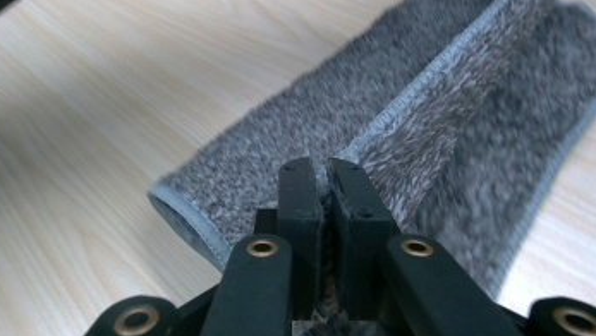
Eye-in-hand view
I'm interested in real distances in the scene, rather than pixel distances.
Now find how far point (383,249) is from point (55,270).
Answer:
Approx. 0.149 m.
Pick the farther one: point (11,54) or point (57,107).
Answer:
Point (11,54).
depth of point (261,263)
Answer:
Approx. 0.067 m.
